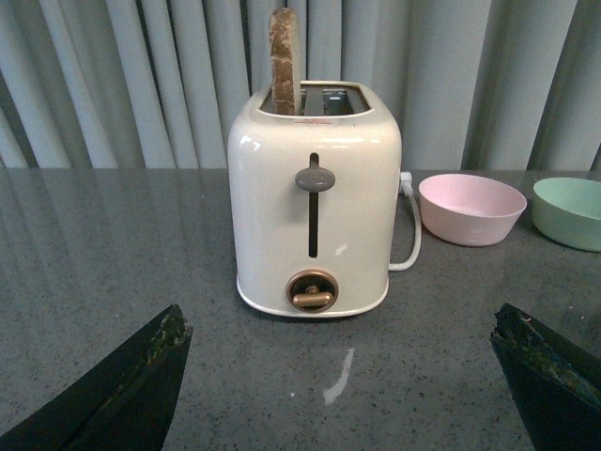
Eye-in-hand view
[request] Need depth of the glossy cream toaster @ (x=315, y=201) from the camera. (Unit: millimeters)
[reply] 239 mm
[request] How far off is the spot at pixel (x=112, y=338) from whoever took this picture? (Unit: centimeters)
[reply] 29.6 cm
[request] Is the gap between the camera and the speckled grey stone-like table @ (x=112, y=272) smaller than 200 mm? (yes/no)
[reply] no
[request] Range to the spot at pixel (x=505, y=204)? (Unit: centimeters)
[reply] 43.7 cm
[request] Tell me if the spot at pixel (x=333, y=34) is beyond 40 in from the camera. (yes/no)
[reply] no
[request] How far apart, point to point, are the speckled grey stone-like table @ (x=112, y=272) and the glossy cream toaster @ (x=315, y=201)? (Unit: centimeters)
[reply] 24.7 cm
